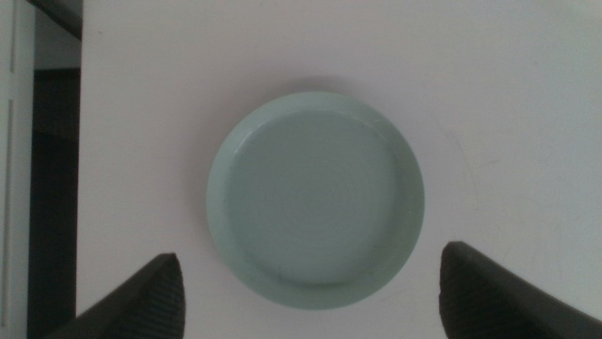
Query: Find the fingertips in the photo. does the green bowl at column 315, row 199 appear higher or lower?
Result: Higher.
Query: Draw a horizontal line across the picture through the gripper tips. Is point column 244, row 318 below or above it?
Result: Below.
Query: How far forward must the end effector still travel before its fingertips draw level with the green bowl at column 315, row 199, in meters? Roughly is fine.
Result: 0.24 m.
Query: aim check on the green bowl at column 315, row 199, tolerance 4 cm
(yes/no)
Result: No.
